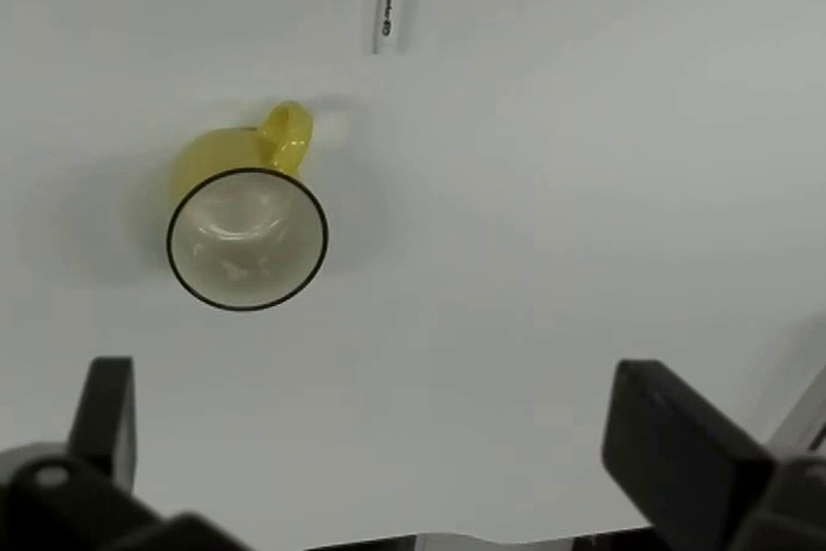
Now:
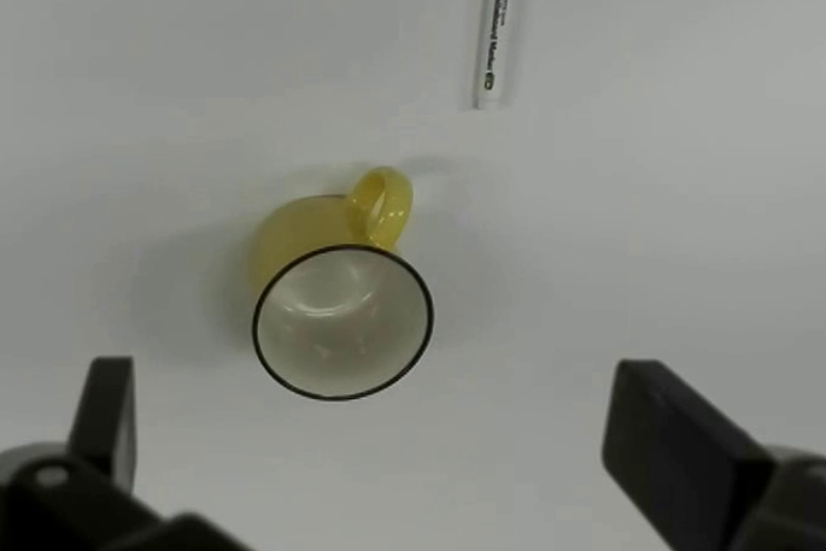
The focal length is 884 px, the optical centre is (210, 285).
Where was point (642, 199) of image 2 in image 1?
[519, 142]
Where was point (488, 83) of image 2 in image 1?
[386, 30]
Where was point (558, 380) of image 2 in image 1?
[445, 305]
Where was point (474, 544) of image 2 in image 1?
[369, 454]
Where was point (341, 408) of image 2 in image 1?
[245, 318]
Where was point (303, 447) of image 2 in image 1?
[215, 362]
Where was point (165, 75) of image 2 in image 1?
[93, 9]
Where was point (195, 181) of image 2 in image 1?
[120, 109]
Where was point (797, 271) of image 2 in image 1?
[654, 212]
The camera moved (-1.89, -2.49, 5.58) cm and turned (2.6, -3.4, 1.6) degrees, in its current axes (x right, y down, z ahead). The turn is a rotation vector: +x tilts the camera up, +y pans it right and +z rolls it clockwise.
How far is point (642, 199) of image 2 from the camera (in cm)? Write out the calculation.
In image 1: (519, 142)
Lens distortion: small
Without the rotation = (519, 142) rotated by (-2.6, 3.4, -1.6) degrees = (573, 171)
Shift in x = 573 - 642 = -69 px
Pixels from centre = 573 - 210 = 363 px
Depth = (focal length × move right - pixels from centre × move ahead) / shift = (884 × (-1.89) - 363 × 5.58) / (-69) = (-1670.76 - 2025.54) / (-69) = -3696.3 / (-69) = 53.6 cm
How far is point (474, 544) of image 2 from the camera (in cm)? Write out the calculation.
In image 1: (369, 454)
Lens distortion: small
Without the rotation = (369, 454) rotated by (-2.6, 3.4, -1.6) degrees = (431, 493)
Shift in y = 493 - 544 = -51 px
Pixels from centre = 493 - 285 = 208 px
Depth = (focal length × move down - pixels from centre × move ahead) / shift = (884 × (-2.49) - 208 × 5.58) / (-51) = (-2201.16 - 1160.64) / (-51) = -3361.8 / (-51) = 65.9 cm
